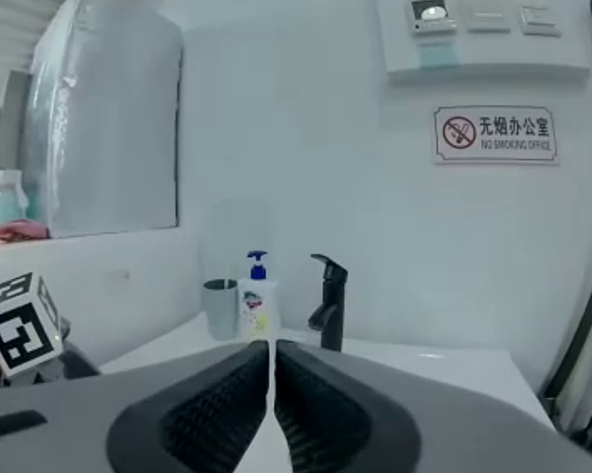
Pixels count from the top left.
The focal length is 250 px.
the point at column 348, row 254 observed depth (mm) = 543
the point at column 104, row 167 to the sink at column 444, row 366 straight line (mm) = 837
